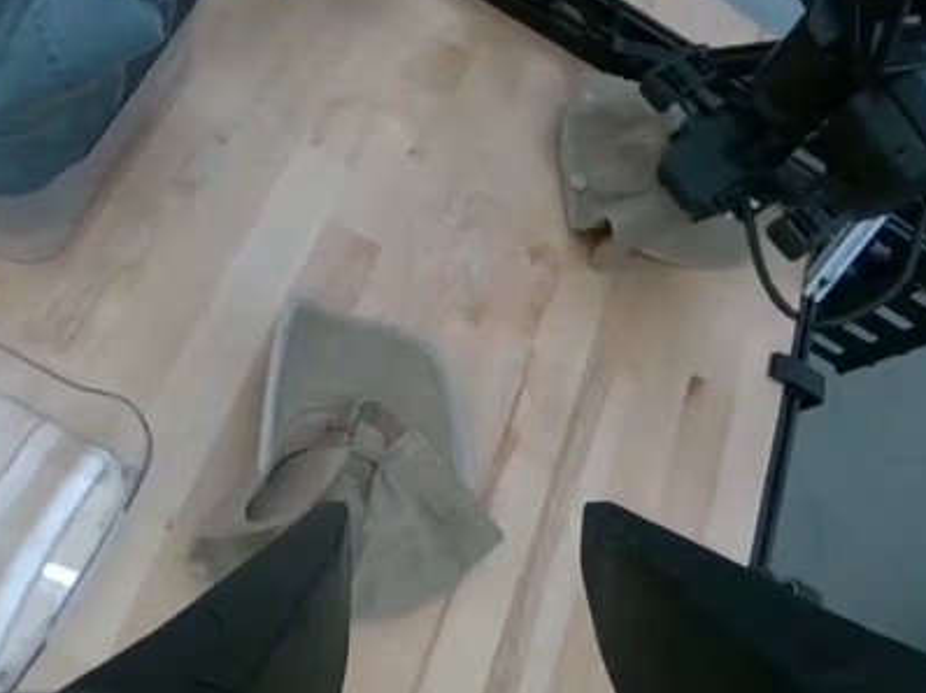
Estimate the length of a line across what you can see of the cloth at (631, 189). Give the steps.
Actual size ≈ 16.4 cm
Edges: (576, 101), (677, 263)
Size in the image = √((677 - 576)² + (263 - 101)²) = 191 px
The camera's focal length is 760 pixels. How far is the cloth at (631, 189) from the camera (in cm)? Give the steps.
Distance = focal length × actual size / size in the image = 760 × 16.4 / 191 = 65.3 cm
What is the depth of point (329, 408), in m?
0.508
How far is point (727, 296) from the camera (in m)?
0.671
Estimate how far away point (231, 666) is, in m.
0.062
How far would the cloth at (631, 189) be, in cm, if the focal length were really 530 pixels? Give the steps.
Distance = focal length × actual size / size in the image = 530 × 16.4 / 191 = 45.5 cm
